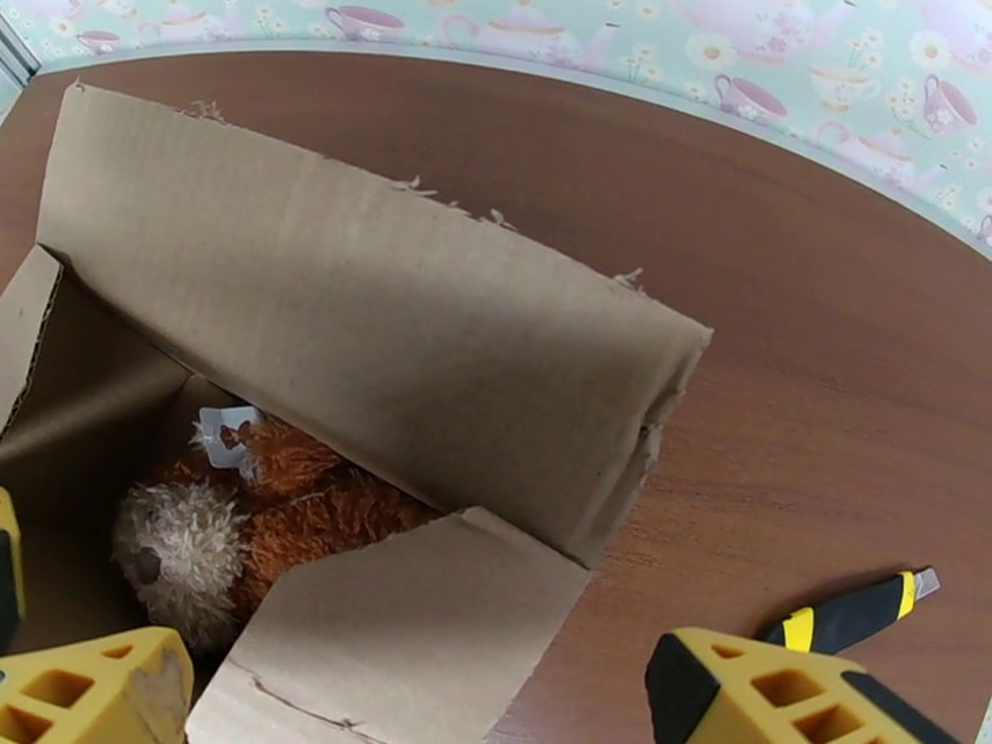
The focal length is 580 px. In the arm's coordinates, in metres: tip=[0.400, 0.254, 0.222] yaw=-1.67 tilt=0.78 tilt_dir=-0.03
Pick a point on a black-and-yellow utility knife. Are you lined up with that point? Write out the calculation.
Black-and-yellow utility knife: at (828, 627)
Going straight down, the gripper lands at: (450, 626)
Offset right in the image ≈ 0.213 m
Offset up in the image ≈ -0.050 m
Image right, in the arm's axes = (cos(yaw), sin(yaw)) = (cos(-1.67), sin(-1.67)) = (-0.099, -0.995)
Image up, in the arm's axes = (-sin(yaw), cos(yaw)) = (0.995, -0.099)
Move = offset right * image right + offset up * image up = 0.213 * (-0.099, -0.995) + (-0.050) * (0.995, -0.099) = (-0.071, -0.207) m
New position = tip + move = (0.400, 0.254) + (-0.071, -0.207) = (0.329, 0.047) m
Length of the move = sqrt((-0.071)^2 + (-0.207)^2) = 0.219 m
Lined up (within 0.02 m)? 0.219 >= 0.02, so no
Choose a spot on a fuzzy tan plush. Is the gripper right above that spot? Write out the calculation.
Fuzzy tan plush: at (205, 535)
Going straight down, the gripper lands at: (450, 626)
Offset right in the image ≈ -0.104 m
Offset up in the image ≈ 0.021 m
Image right, in the arm's axes = (cos(yaw), sin(yaw)) = (cos(-1.67), sin(-1.67)) = (-0.099, -0.995)
Image up, in the arm's axes = (-sin(yaw), cos(yaw)) = (0.995, -0.099)
Move = offset right * image right + offset up * image up = -0.104 * (-0.099, -0.995) + 0.021 * (0.995, -0.099) = (0.031, 0.101) m
New position = tip + move = (0.400, 0.254) + (0.031, 0.101) = (0.431, 0.355) m
Length of the move = sqrt(0.031^2 + 0.101^2) = 0.106 m
Lined up (within 0.02 m)? 0.106 >= 0.02, so no
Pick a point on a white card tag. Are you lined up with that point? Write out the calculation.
White card tag: at (224, 450)
Going straight down, the gripper lands at: (450, 626)
Offset right in the image ≈ -0.106 m
Offset up in the image ≈ 0.061 m
Image right, in the arm's axes = (cos(yaw), sin(yaw)) = (cos(-1.67), sin(-1.67)) = (-0.099, -0.995)
Image up, in the arm's axes = (-sin(yaw), cos(yaw)) = (0.995, -0.099)
Move = offset right * image right + offset up * image up = -0.106 * (-0.099, -0.995) + 0.061 * (0.995, -0.099) = (0.071, 0.099) m
New position = tip + move = (0.400, 0.254) + (0.071, 0.099) = (0.471, 0.353) m
Length of the move = sqrt(0.071^2 + 0.099^2) = 0.122 m
Lined up (within 0.02 m)? 0.122 >= 0.02, so no
